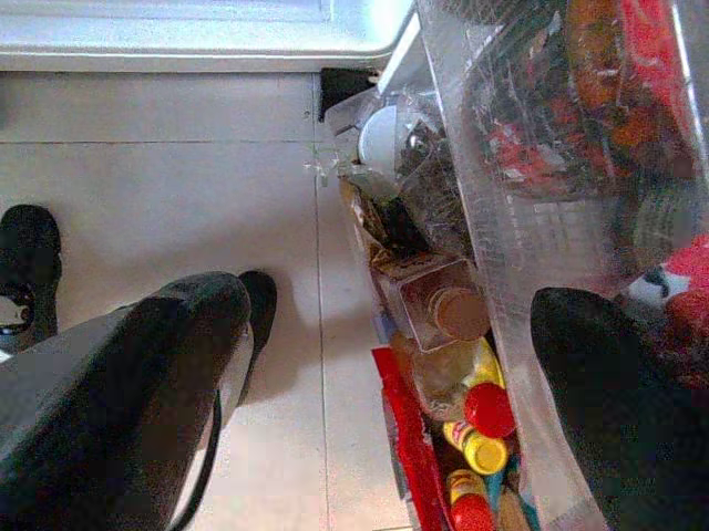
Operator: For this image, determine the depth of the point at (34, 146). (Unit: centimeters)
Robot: approx. 57.0 cm
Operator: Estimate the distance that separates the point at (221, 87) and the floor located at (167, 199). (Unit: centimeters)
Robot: approx. 16.3 cm
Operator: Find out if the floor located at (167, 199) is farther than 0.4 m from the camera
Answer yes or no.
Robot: yes
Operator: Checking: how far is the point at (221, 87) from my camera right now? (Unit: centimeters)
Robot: approx. 58.8 cm
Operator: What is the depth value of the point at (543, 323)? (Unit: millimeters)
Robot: approx. 95 mm
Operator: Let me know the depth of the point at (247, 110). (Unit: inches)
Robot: approx. 23.4 in
